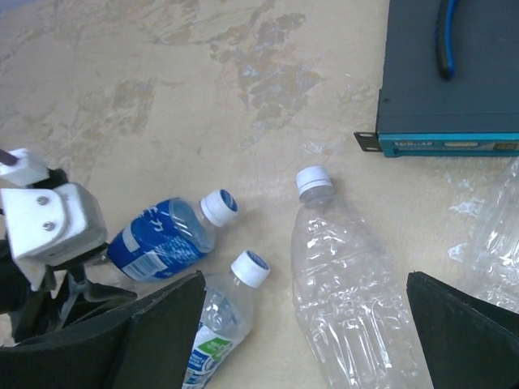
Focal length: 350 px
Can you tell me whether the white cap at (250, 269) or the blue-labelled bottle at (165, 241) is smaller in real life? Format: JSON -> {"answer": "white cap"}
The blue-labelled bottle is fixed in place; which horizontal direction should the white cap at (250, 269) be shifted to reach it? Format: JSON -> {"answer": "left"}
Which way, up or down in the image, would the blue-labelled bottle have to slide to end up at the bottle cap at (313, 176)? Format: JSON -> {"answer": "up"}
To get to the white cap at (250, 269), what vertical direction in the photo does the bottle cap at (313, 176) need to move in? Format: JSON -> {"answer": "down"}
When the blue-labelled bottle is moved to the bottle cap at (313, 176), does it go right or left in the photo? Format: JSON -> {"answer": "right"}
